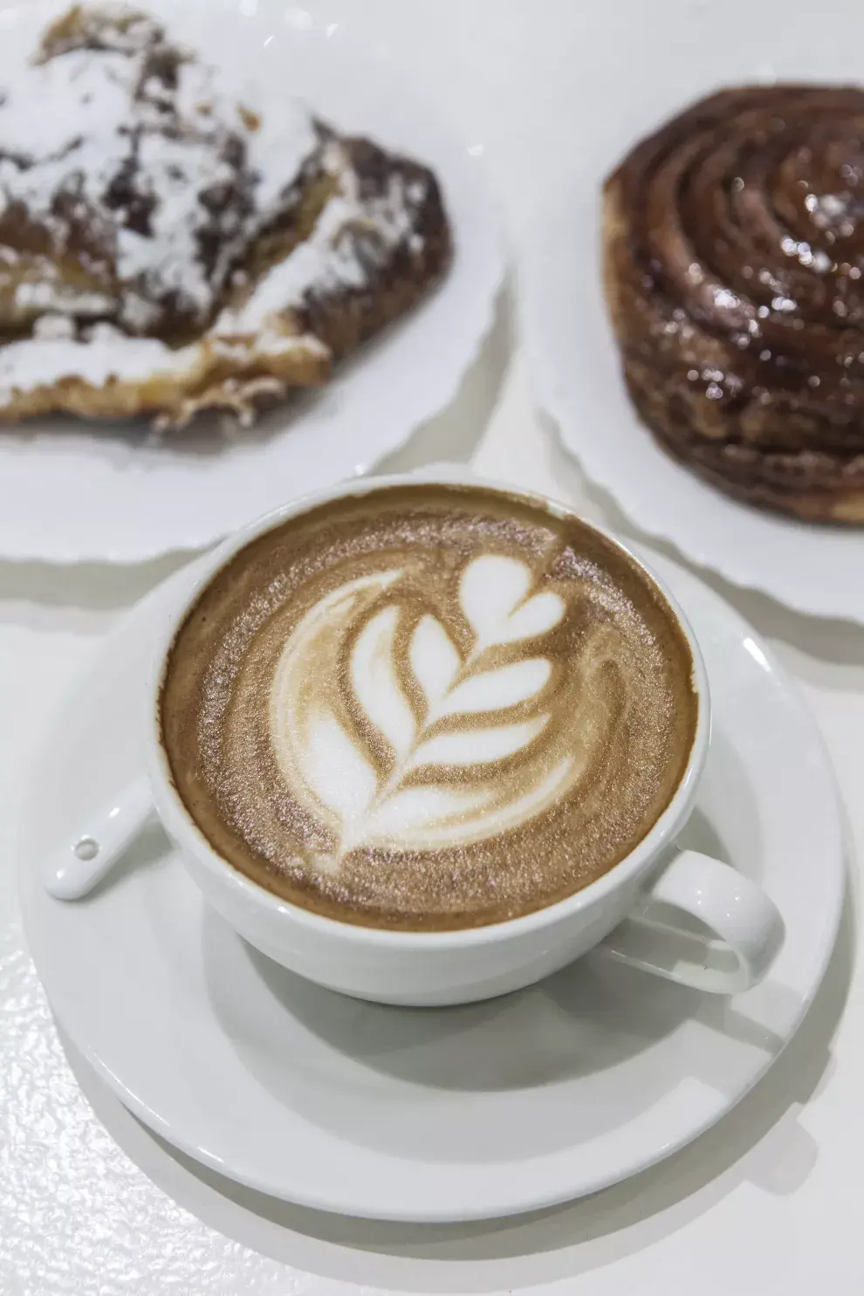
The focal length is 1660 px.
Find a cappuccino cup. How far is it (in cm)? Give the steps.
Pixel: (441, 750)
Edges: (161, 630), (778, 915)
Size in pixels = sqrt((778 - 161)^2 + (915 - 630)^2) = 680 px
Actual size: about 12.6 cm
Depth = focal length * actual size / size in pixels = 1660 * 12.6 / 680 = 30.8 cm
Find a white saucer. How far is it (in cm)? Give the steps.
Pixel: (429, 1068)
Edges: (60, 1010), (824, 958)
Size in pixels = sqrt((824 - 60)^2 + (1010 - 958)^2) = 766 px
Actual size: about 14.3 cm
Depth = focal length * actual size / size in pixels = 1660 * 14.3 / 766 = 31.0 cm
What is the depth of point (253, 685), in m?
0.317
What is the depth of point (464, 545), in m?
0.340
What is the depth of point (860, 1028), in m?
0.336
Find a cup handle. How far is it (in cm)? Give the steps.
Pixel: (714, 908)
Edges: (601, 941), (783, 929)
Size in pixels = sqrt((783 - 601)^2 + (941 - 929)^2) = 182 px
Actual size: about 3.2 cm
Depth = focal length * actual size / size in pixels = 1660 * 3.2 / 182 = 29.2 cm
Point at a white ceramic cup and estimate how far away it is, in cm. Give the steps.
Pixel: (472, 956)
Edges: (104, 810), (778, 940)
Size in pixels = sqrt((778 - 104)^2 + (940 - 810)^2) = 686 px
Actual size: about 12.0 cm
Depth = focal length * actual size / size in pixels = 1660 * 12.0 / 686 = 29.0 cm
